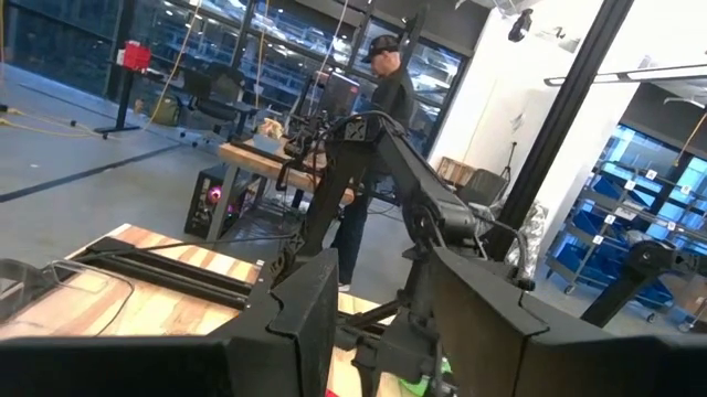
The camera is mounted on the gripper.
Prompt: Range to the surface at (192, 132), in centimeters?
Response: 484.5 cm

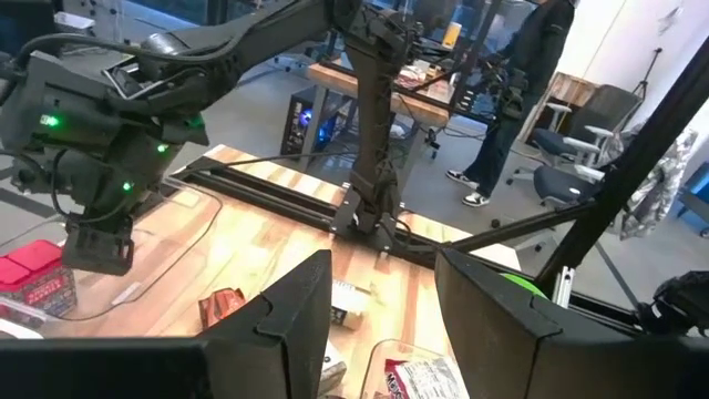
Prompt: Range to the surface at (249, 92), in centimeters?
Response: 383.7 cm

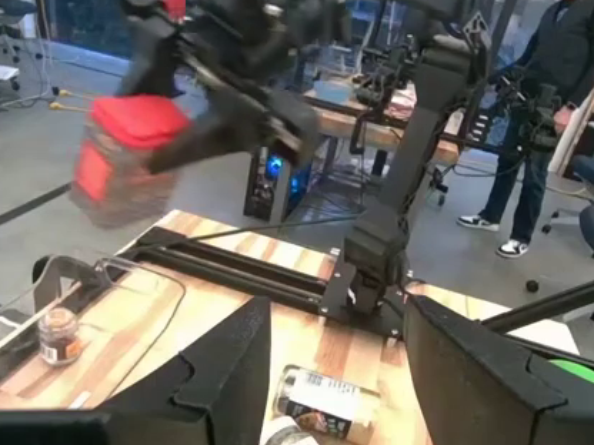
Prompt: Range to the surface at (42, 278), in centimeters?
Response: 61.6 cm

